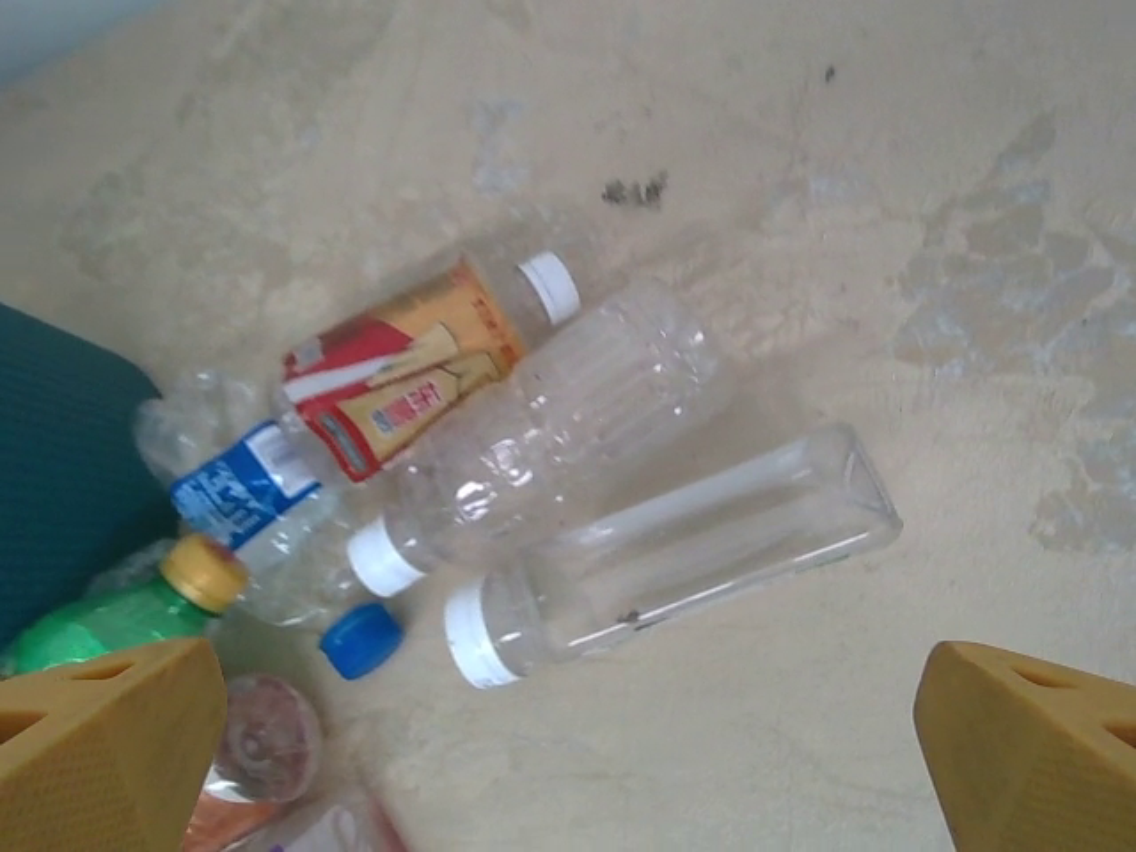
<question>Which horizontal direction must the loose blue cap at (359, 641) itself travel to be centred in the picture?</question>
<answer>right</answer>
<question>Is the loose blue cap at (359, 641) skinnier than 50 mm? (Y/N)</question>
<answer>Y</answer>
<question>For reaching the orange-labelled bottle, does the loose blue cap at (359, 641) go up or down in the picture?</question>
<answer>up</answer>
